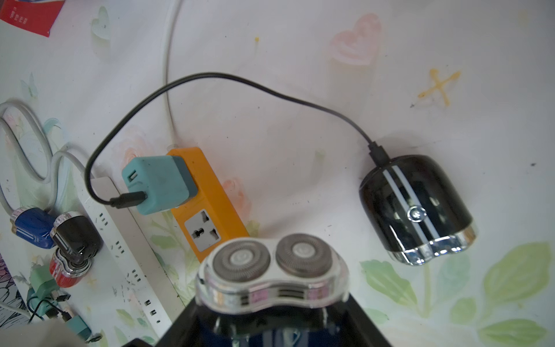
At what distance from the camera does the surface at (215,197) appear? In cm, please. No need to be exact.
20 centimetres

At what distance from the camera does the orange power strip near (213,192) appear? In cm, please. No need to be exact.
20 centimetres

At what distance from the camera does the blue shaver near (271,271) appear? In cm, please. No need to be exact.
7 centimetres

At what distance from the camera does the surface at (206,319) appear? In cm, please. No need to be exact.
6 centimetres

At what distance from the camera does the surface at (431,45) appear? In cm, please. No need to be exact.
14 centimetres

